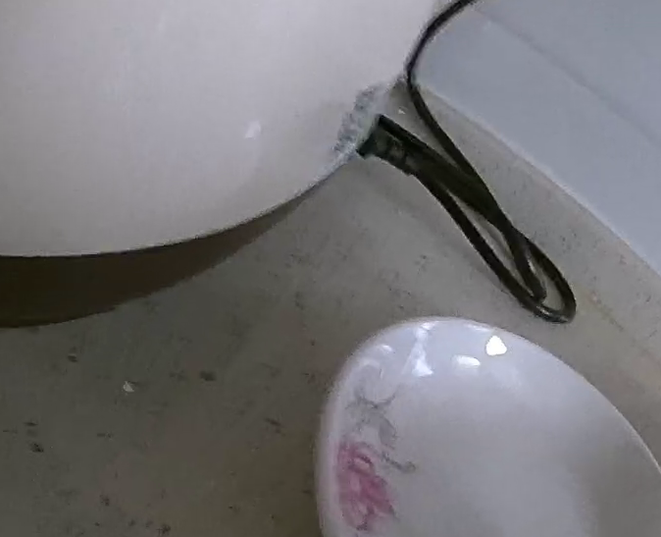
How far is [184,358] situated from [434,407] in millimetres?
69

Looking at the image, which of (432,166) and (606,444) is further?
(432,166)

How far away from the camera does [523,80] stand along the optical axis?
0.28 m

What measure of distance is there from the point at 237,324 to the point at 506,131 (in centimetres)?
20.2

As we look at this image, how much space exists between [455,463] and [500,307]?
0.09 metres

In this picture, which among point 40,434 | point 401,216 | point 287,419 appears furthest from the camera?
point 401,216

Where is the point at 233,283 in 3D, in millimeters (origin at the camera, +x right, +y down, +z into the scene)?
(-25, 4, 157)

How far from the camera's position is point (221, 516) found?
0.352ft

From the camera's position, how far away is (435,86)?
0.29 m

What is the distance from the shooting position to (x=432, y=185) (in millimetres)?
259

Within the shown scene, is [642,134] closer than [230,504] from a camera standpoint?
No

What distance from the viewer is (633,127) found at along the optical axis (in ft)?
0.88

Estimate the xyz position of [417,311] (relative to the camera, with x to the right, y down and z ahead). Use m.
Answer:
(0.027, 0.013, 0.189)

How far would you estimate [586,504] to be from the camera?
0.17 m

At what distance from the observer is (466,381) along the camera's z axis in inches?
6.61

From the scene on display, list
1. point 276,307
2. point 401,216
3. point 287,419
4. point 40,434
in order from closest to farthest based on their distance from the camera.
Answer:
point 40,434 < point 287,419 < point 276,307 < point 401,216

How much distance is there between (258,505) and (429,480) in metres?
0.05

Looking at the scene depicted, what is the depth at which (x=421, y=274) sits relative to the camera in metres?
0.21

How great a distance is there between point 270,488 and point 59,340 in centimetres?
5.5

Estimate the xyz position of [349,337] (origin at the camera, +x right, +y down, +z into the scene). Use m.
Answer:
(0.005, 0.019, 0.164)

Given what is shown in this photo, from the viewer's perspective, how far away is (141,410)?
11.6cm

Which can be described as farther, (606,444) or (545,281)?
(545,281)

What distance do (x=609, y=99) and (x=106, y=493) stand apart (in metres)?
0.28
